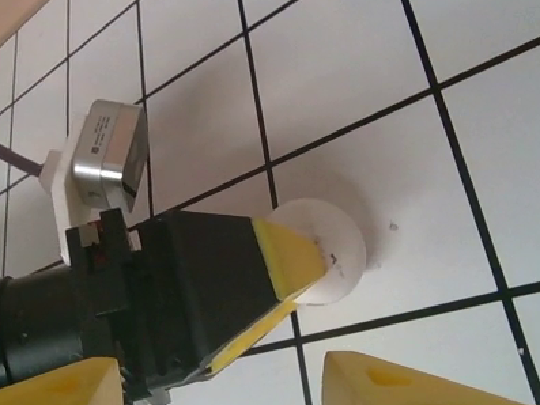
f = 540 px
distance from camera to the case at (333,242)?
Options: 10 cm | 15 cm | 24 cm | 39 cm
24 cm

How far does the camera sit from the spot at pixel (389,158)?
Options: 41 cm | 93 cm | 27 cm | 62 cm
27 cm

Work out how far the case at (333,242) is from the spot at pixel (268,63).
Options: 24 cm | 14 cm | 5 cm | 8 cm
14 cm

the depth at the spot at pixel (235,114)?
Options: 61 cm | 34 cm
34 cm

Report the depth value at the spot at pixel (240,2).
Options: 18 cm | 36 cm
36 cm

